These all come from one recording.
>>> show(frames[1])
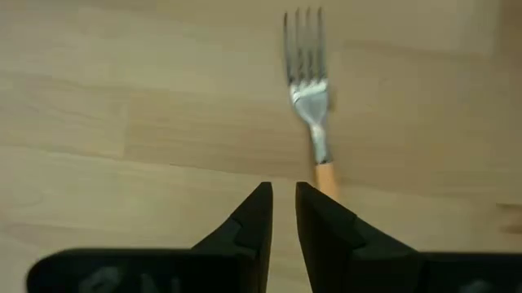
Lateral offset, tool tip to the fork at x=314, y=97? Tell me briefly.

0.9 inches right, more or less.

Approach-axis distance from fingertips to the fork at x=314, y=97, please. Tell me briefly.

Roughly 2.7 inches ahead of the tips.

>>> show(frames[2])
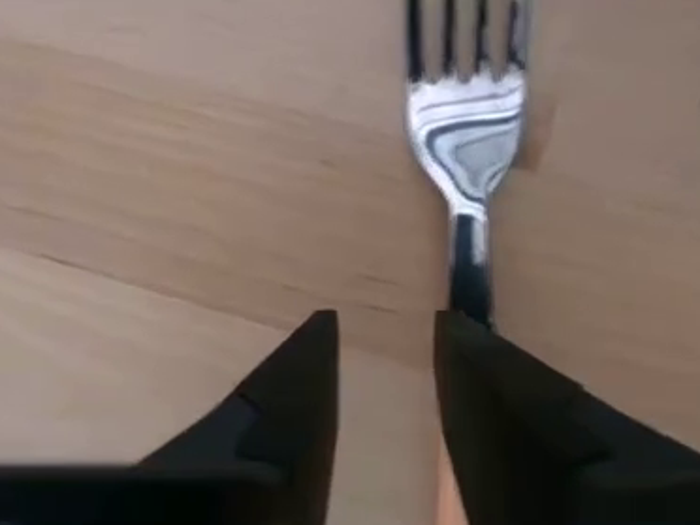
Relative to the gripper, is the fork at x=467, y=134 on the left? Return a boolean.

false

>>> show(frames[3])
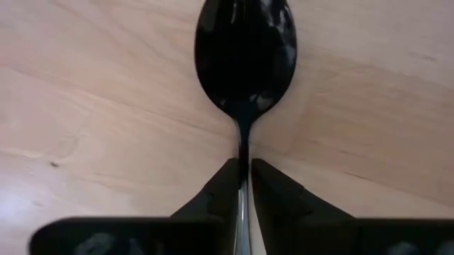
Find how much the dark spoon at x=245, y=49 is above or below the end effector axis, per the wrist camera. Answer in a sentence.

You need 2.1 inches up.

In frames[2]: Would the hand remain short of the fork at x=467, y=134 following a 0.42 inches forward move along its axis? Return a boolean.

true

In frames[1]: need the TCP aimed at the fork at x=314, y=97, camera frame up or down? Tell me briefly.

Direction: up.

